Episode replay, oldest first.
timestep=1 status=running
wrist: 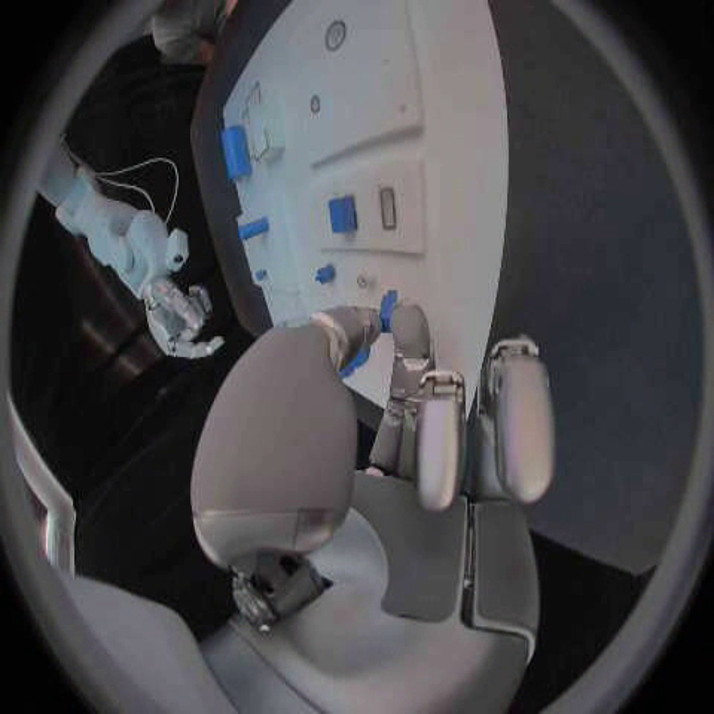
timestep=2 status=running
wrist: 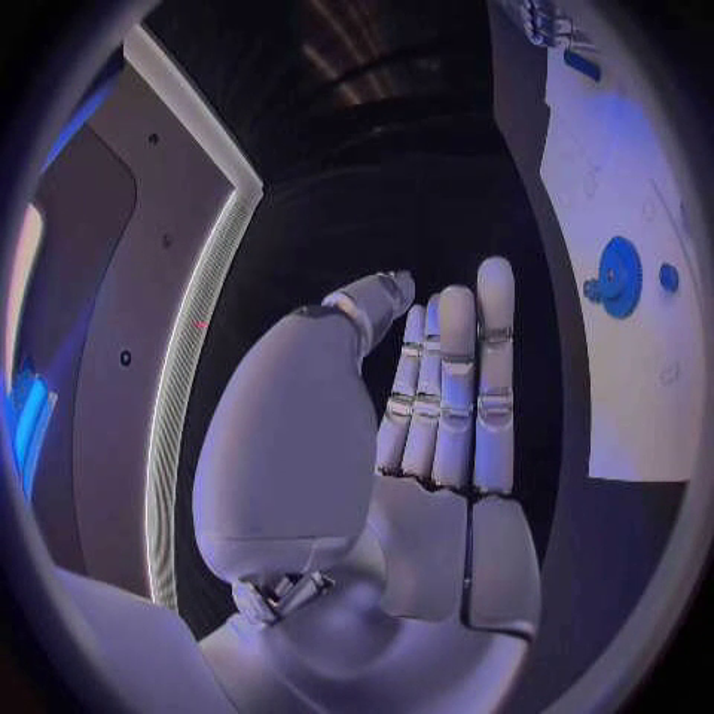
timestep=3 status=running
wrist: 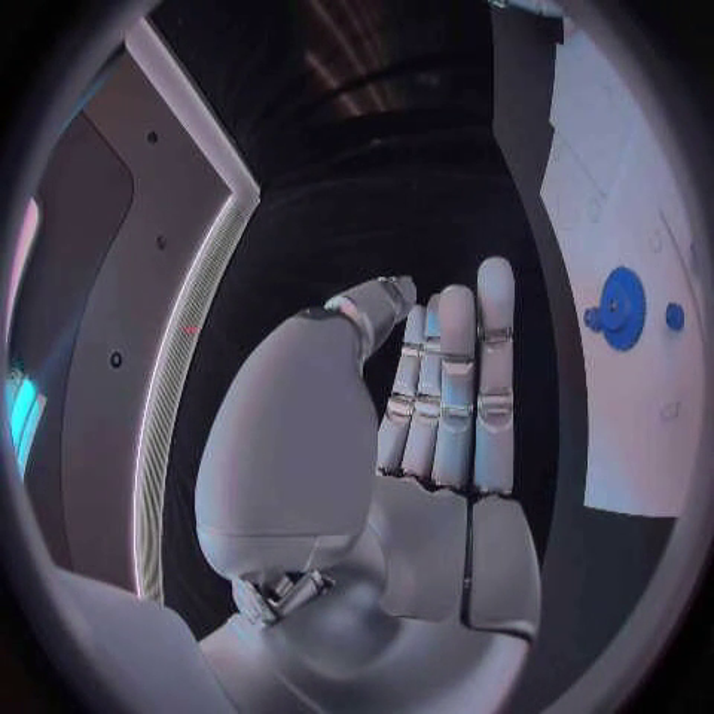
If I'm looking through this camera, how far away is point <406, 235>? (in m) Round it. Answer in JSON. {"estimate_m": 0.70}
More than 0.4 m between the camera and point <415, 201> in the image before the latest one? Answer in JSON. {"estimate": true}
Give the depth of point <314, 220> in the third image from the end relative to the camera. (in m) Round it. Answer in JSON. {"estimate_m": 0.18}
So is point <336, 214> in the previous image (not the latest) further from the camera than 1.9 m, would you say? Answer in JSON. {"estimate": false}
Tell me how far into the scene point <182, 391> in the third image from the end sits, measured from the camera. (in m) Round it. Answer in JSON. {"estimate_m": 0.79}
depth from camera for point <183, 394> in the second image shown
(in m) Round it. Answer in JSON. {"estimate_m": 1.28}
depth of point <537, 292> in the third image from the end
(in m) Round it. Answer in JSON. {"estimate_m": 0.09}
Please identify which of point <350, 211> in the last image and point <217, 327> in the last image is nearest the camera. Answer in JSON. {"estimate": "point <350, 211> in the last image"}
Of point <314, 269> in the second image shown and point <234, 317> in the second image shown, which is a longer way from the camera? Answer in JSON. {"estimate": "point <234, 317> in the second image shown"}
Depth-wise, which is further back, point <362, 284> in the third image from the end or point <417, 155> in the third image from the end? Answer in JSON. {"estimate": "point <362, 284> in the third image from the end"}
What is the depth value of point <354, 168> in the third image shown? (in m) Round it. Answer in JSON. {"estimate_m": 0.94}
